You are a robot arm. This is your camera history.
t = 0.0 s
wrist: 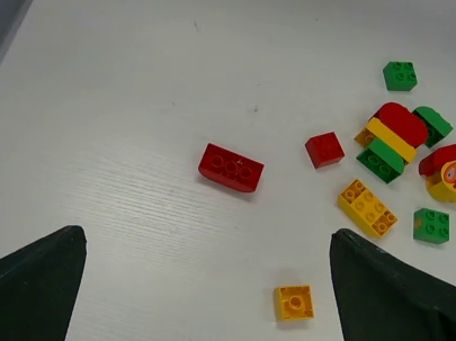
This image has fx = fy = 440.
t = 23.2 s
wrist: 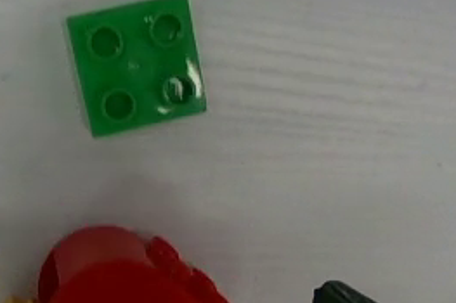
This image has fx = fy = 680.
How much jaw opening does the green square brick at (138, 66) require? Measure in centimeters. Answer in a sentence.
The green square brick at (138, 66) measures 3.1 cm across.
